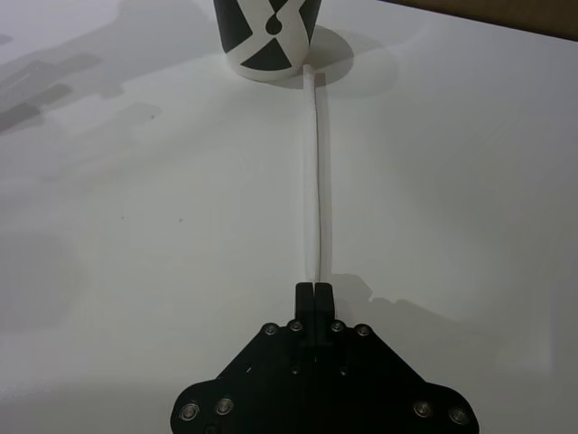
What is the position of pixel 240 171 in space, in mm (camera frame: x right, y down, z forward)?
(-31, -29, 222)

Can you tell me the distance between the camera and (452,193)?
22.7 centimetres

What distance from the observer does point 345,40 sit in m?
0.307

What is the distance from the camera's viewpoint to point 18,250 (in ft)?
0.602

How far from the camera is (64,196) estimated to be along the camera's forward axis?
20.2 centimetres

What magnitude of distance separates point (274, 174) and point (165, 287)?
92 millimetres

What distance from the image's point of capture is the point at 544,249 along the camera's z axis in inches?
8.32

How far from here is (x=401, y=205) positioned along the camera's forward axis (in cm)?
21.9

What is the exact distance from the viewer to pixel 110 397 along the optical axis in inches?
5.95

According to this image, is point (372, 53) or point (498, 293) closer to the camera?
point (498, 293)

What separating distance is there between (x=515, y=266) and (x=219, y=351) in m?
0.171

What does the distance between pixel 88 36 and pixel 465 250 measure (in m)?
0.320

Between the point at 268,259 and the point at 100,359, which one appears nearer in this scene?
the point at 100,359

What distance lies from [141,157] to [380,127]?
163 millimetres

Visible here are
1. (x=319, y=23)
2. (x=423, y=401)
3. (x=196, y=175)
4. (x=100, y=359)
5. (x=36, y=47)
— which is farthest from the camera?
(x=319, y=23)

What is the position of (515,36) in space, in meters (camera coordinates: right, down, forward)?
(0.213, -0.171, 0.333)

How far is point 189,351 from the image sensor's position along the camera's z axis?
16.4 cm

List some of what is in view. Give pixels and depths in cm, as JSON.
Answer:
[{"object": "small black paper cup", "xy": [268, 27], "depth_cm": 22.4}, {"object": "long thin white straw", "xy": [312, 172], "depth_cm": 22.6}]
